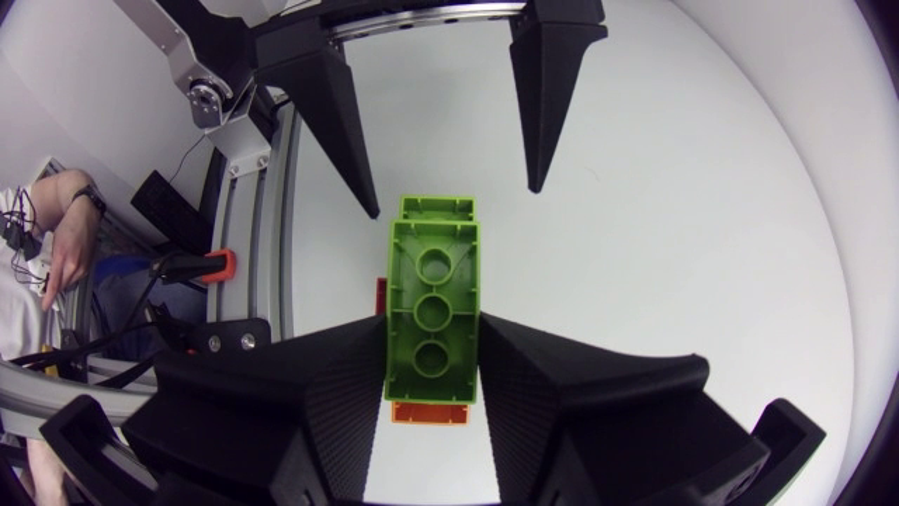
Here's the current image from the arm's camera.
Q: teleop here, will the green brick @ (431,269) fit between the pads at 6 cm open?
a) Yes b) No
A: a
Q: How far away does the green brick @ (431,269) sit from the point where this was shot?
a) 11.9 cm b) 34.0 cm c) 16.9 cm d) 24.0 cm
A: a
